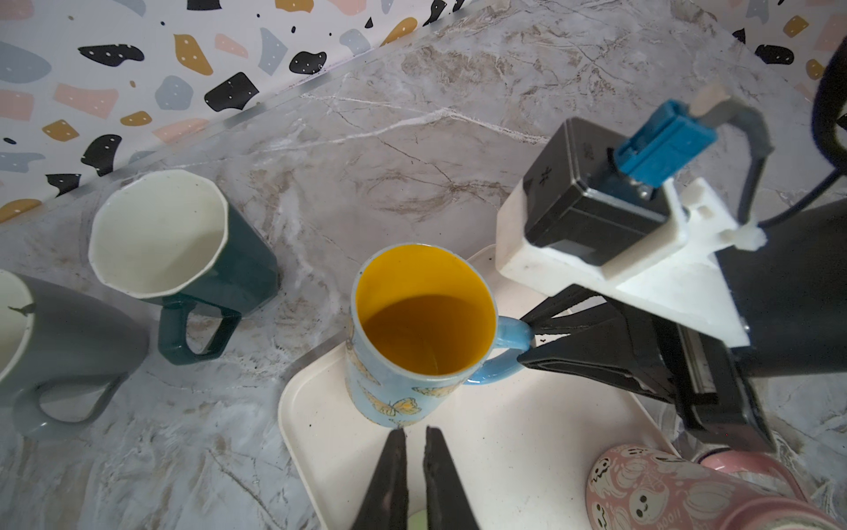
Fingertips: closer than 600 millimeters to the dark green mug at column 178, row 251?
Yes
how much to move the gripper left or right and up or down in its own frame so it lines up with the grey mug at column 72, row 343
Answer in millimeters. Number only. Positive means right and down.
[-234, 40]
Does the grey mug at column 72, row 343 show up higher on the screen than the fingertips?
Yes
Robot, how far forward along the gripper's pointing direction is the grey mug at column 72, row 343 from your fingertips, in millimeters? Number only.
106
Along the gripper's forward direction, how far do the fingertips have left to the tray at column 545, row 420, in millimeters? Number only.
123
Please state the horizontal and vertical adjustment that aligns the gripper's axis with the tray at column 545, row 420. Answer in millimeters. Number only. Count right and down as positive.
[116, 137]
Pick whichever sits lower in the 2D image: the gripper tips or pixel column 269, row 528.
Pixel column 269, row 528
